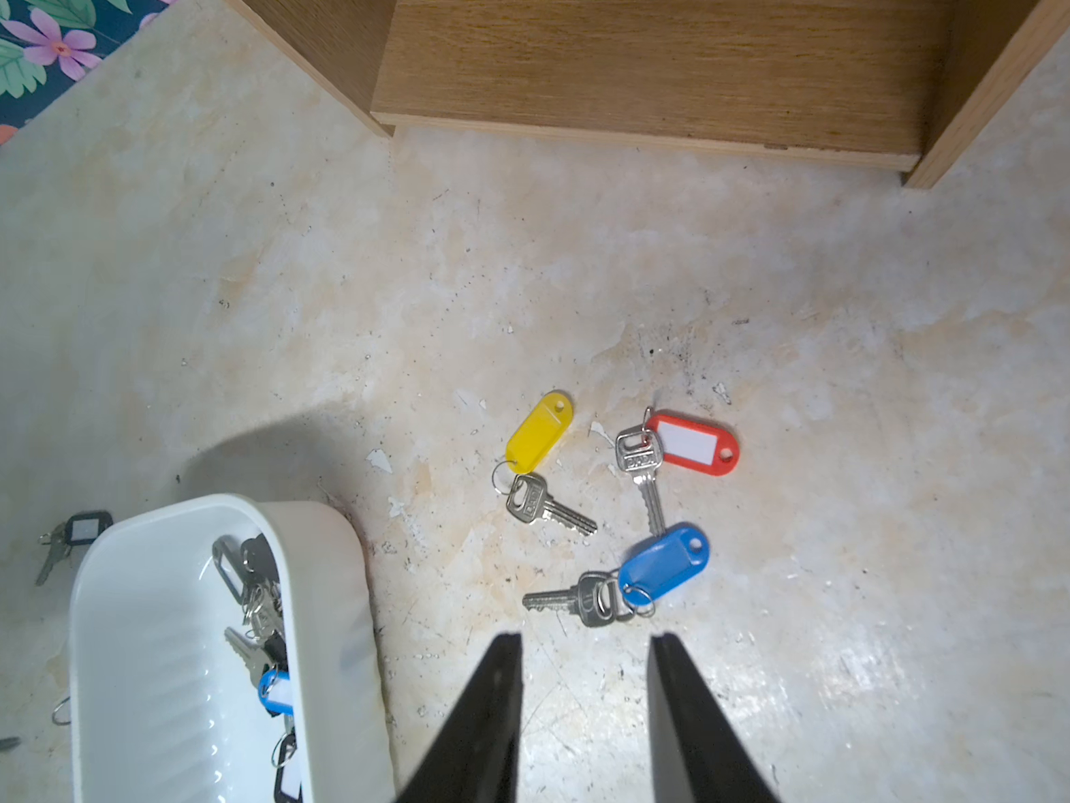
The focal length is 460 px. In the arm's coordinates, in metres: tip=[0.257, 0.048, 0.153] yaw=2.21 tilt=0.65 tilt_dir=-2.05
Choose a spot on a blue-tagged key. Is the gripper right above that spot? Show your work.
Blue-tagged key: at (676, 557)
Where the gripper would land: (658, 544)
Gap right in the picture: about 0.009 m
Gap up in the picture: about -0.006 m
Picture right, in the arm's axes = (cos(yaw), sin(yaw)) = (cos(2.21), sin(2.21)) = (-0.597, 0.803)
Picture up, in the arm's axes = (-sin(yaw), cos(yaw)) = (-0.803, -0.597)
Move = gap right * picture right + gap up * picture up = 0.009 * (-0.597, 0.803) + (-0.006) * (-0.803, -0.597) = (-0.001, 0.011) m
Target = tip + move = (0.257, 0.048) + (-0.001, 0.011) = (0.256, 0.059) m
Length of the move = sqrt((-0.001)^2 + 0.011^2) = 0.011 m
Lined up (within 0.02 m)? 0.011 < 0.02, so yes
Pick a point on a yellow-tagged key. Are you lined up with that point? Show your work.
Yellow-tagged key: at (549, 418)
Where the gripper would land: (658, 544)
Gap right in the picture: about -0.058 m
Gap up in the picture: about 0.059 m
Picture right, in the arm's axes = (cos(yaw), sin(yaw)) = (cos(2.21), sin(2.21)) = (-0.597, 0.803)
Picture up, in the arm's axes = (-sin(yaw), cos(yaw)) = (-0.803, -0.597)
Move = gap right * picture right + gap up * picture up = -0.058 * (-0.597, 0.803) + 0.059 * (-0.803, -0.597) = (-0.013, -0.082) m
Target = tip + move = (0.257, 0.048) + (-0.013, -0.082) = (0.244, -0.034) m
Length of the move = sqrt((-0.013)^2 + (-0.082)^2) = 0.083 m
Lined up (within 0.02 m)? 0.083 >= 0.02, so no
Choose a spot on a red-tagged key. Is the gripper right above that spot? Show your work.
Red-tagged key: at (699, 444)
Where the gripper would land: (658, 544)
Gap right in the picture: about 0.020 m
Gap up in the picture: about 0.046 m
Picture right, in the arm's axes = (cos(yaw), sin(yaw)) = (cos(2.21), sin(2.21)) = (-0.597, 0.803)
Picture up, in the arm's axes = (-sin(yaw), cos(yaw)) = (-0.803, -0.597)
Move = gap right * picture right + gap up * picture up = 0.020 * (-0.597, 0.803) + 0.046 * (-0.803, -0.597) = (-0.049, -0.011) m
Target = tip + move = (0.257, 0.048) + (-0.049, -0.011) = (0.208, 0.037) m
Length of the move = sqrt((-0.049)^2 + (-0.011)^2) = 0.050 m
Lined up (within 0.02 m)? 0.050 >= 0.02, so no
